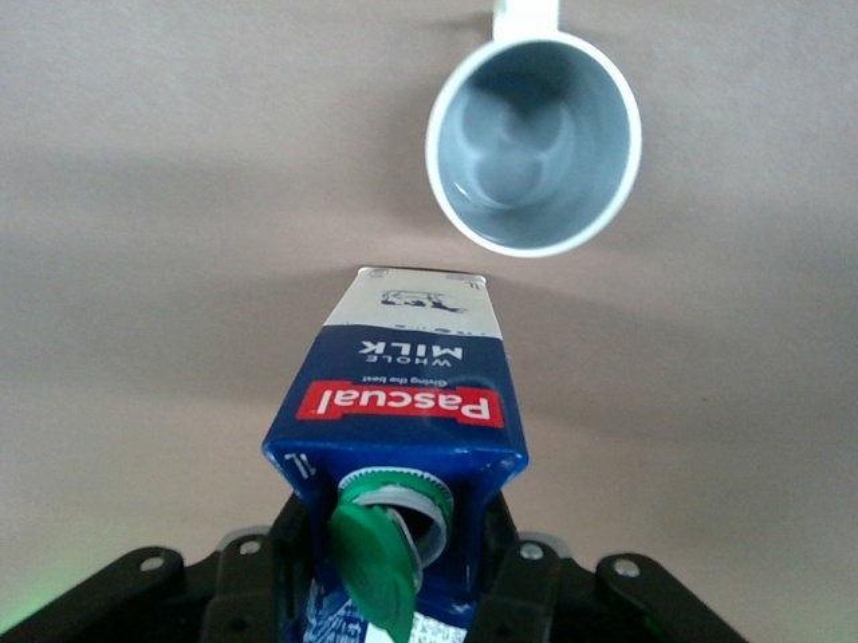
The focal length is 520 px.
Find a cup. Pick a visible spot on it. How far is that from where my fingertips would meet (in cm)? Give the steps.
Where the fingertips would meet: at (400, 523), depth: about 16.4 cm
Cup: at (535, 142), depth: about 27.9 cm
Ahead = object depth - fingertip depth = 27.9 - 16.4 = 11.5 cm
Right of the fingertips: about 6.5 cm
Down from the fingertips: about -16.2 cm
Total distance = sqrt(ahead^2 + right^2 + down^2) = sqrt(11.5^2 + 6.5^2 + (-16.2)^2) = 20.9 cm
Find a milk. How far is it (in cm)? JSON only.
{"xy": [404, 389], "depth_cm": 15.2}
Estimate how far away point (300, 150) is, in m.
0.286
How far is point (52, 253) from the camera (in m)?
0.315
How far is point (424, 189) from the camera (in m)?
0.290
